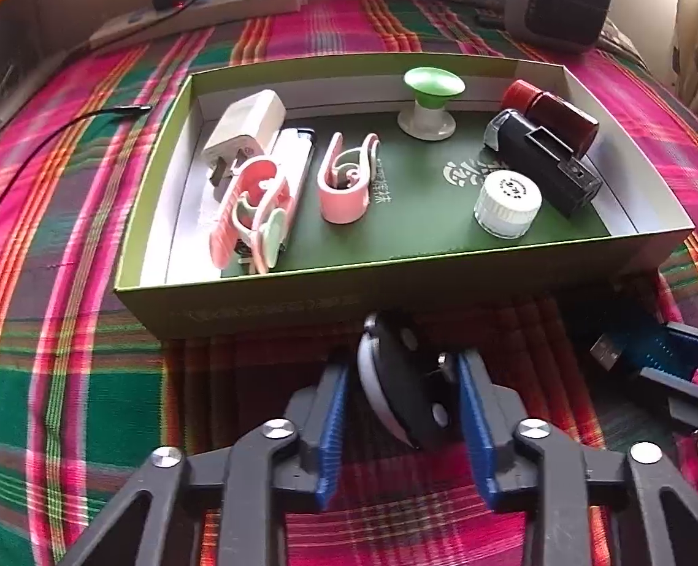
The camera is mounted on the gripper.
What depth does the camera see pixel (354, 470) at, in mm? About 113 mm.
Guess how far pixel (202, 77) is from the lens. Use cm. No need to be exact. Maybe 19 cm.
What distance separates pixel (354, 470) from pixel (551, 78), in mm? Somewhere around 258 mm.
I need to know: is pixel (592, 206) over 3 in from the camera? Yes
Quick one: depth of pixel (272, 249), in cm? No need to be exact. Depth: 13 cm.
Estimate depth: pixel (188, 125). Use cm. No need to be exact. 18 cm from the camera.
